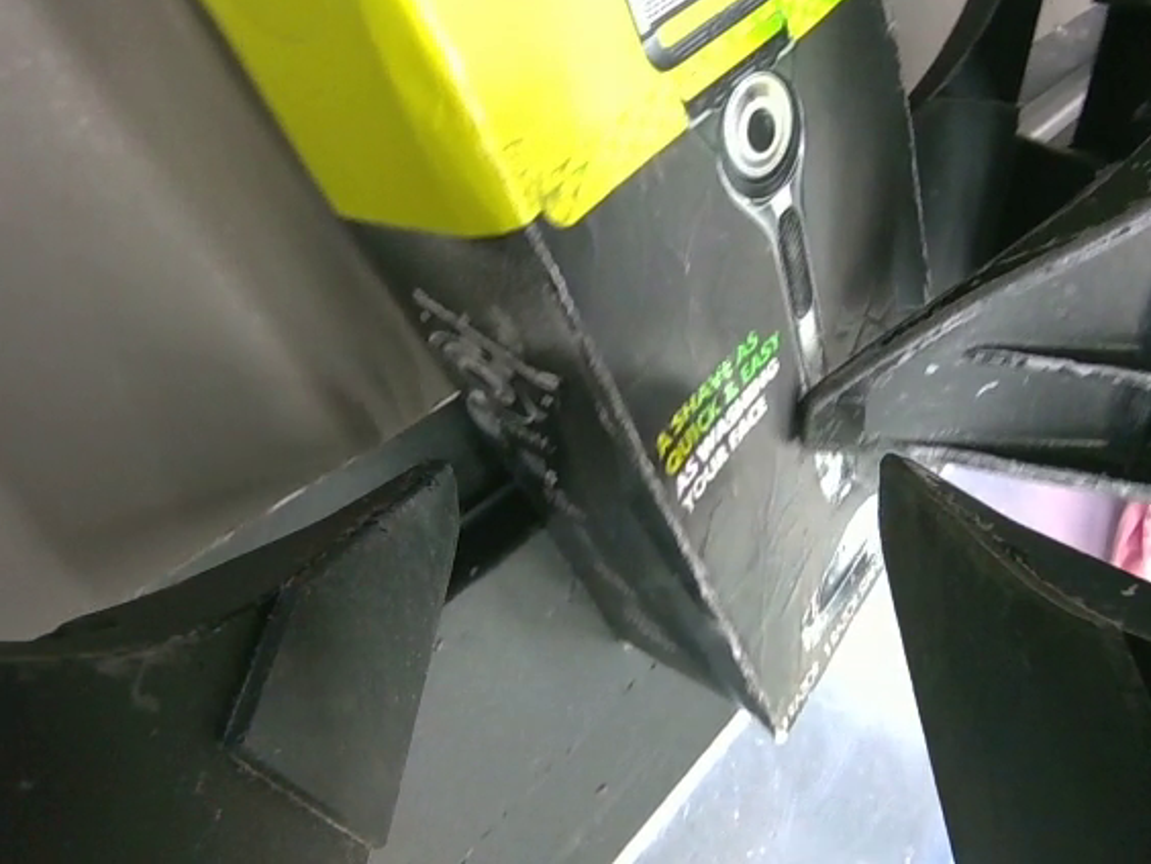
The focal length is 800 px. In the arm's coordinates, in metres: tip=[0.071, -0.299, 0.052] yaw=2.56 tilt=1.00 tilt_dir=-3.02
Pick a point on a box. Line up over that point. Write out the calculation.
Box: pixel (601, 113)
Spot straight below the gripper: (664, 477)
Gap right in the image ≈ -0.025 m
Gap up in the image ≈ 0.064 m
Image right, in the arm's axes = (cos(yaw), sin(yaw)) = (cos(2.56), sin(2.56)) = (-0.836, 0.549)
Image up, in the arm's axes = (-sin(yaw), cos(yaw)) = (-0.549, -0.836)
Move = gap right × image right + gap up × image up = -0.025 × (-0.836, 0.549) + 0.064 × (-0.549, -0.836) = (-0.014, -0.067) m
Goal = tip + move = (0.071, -0.299) + (-0.014, -0.067) = (0.057, -0.366) m
Distance to move = √((-0.014)² + (-0.067)²) = 0.068 m
Lined up before the move (within 0.02 m)? 0.068 ≥ 0.02, so no
